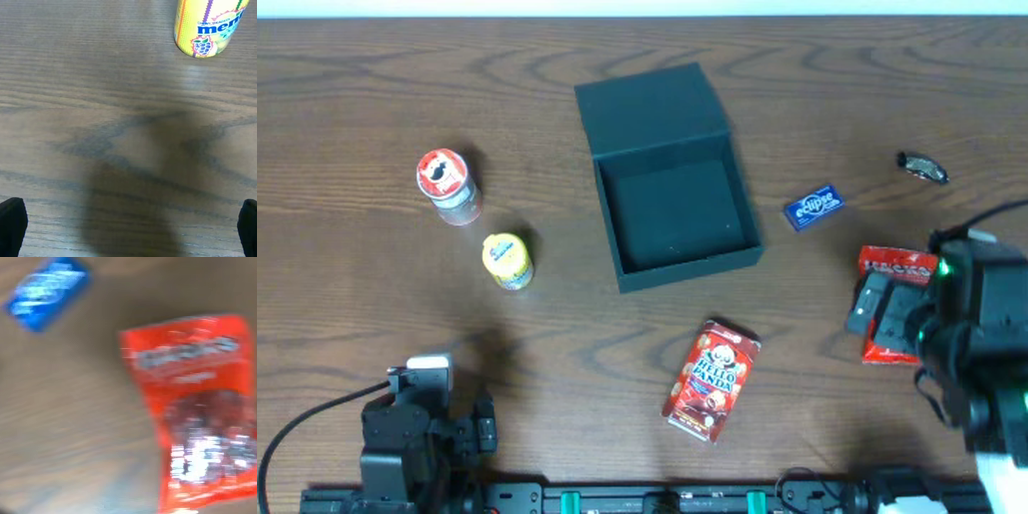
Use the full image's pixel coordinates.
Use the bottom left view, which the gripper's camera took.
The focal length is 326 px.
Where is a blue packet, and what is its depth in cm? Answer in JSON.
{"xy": [47, 290], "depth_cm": 29.9}
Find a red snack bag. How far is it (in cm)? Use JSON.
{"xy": [206, 416], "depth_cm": 26.1}
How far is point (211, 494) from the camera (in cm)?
26.5
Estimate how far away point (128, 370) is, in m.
0.309
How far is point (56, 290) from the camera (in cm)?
29.8
